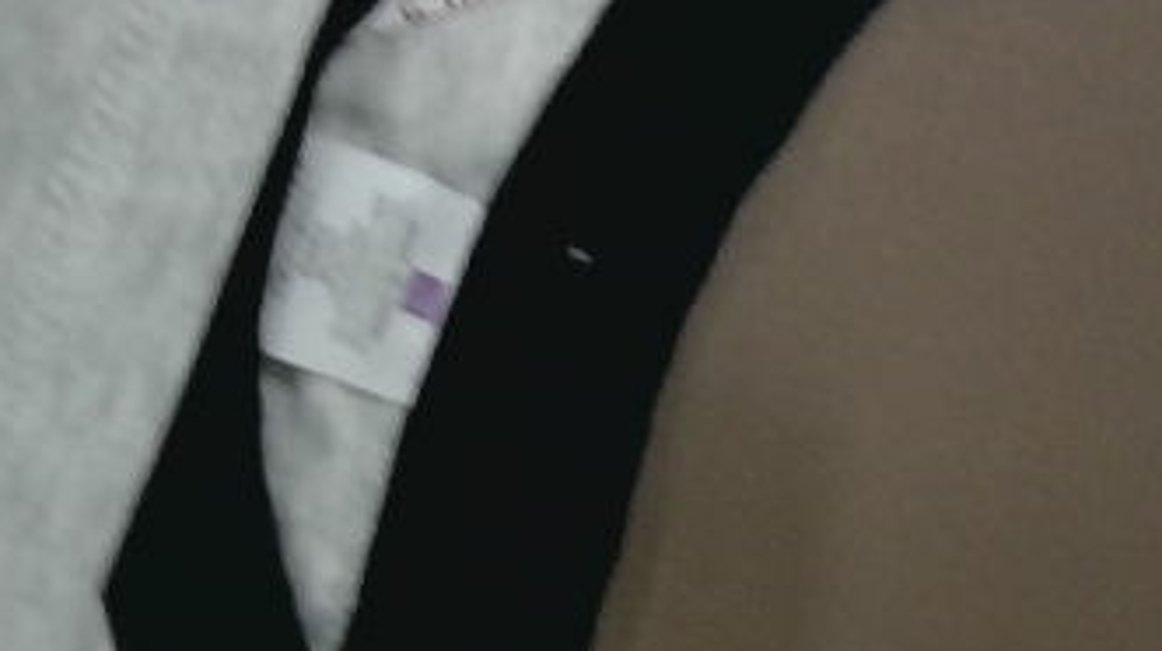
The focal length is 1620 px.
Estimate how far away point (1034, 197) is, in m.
0.21
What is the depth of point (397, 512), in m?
0.19
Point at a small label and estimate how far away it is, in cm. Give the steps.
Pixel: (372, 243)
Opposite edges: (324, 373), (398, 165)
Span in pixels = √((398 − 324)² + (373 − 165)²) = 221 px
Real span ≈ 2.6 cm
Distance from the camera = focal length × real span / span in pixels = 1620 × 2.6 / 221 = 19.1 cm
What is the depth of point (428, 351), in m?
0.19
